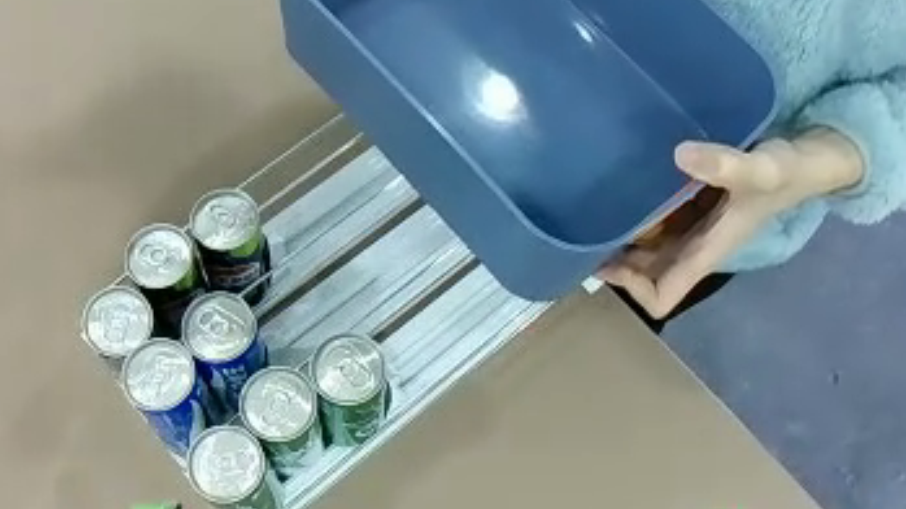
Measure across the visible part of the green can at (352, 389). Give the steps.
True span ≈ 4.7 cm
Opposite edges: (318, 396), (387, 383)
Span in the image = √((387 - 318)² + (396 - 383)²) = 70 px
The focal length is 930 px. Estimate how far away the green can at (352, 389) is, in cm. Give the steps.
Distance = focal length × true span / span in the image = 930 × 4.7 / 70 = 62.4 cm
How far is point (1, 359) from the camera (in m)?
0.75
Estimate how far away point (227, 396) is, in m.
0.67
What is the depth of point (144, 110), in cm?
86.0
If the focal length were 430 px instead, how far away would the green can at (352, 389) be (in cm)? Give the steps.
Distance = focal length × true span / span in the image = 430 × 4.7 / 70 = 28.9 cm
